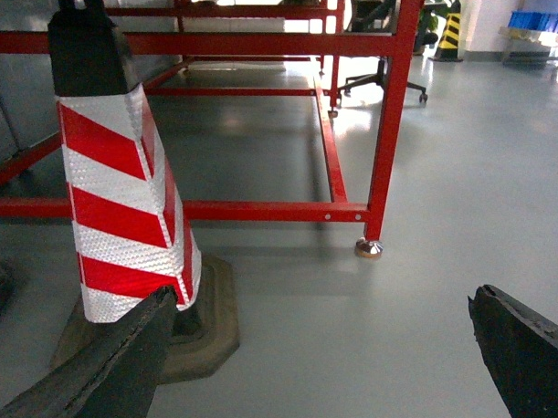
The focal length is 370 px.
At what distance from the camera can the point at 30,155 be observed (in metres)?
1.372

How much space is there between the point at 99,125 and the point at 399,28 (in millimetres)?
600

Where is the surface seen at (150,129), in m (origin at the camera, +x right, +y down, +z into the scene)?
(-0.228, -0.141, 0.655)

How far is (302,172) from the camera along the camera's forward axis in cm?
157.1

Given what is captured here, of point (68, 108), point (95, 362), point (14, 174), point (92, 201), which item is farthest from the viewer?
point (14, 174)

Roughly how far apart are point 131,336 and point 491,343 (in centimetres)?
8.5

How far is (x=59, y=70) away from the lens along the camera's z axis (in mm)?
540

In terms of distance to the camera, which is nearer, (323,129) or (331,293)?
(331,293)

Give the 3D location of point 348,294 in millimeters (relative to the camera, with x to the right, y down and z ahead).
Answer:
(177, 218, 925)

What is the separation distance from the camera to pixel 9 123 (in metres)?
1.463

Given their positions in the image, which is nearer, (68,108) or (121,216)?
(68,108)

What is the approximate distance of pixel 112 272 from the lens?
2.207 ft

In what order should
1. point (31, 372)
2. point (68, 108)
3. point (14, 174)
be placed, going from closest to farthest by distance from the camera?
point (68, 108) → point (31, 372) → point (14, 174)

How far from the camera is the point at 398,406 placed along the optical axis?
67.0cm

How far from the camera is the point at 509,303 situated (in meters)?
0.084

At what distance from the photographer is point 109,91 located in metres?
0.559

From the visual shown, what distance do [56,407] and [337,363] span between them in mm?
762

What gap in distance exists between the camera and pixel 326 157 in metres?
1.334

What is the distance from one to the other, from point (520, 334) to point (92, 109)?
619mm

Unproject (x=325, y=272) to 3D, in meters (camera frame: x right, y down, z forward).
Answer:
(0.127, 0.175, 0.997)

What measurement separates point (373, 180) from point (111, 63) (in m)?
0.657

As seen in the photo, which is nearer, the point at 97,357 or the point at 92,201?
the point at 97,357

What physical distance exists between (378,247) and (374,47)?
0.549m
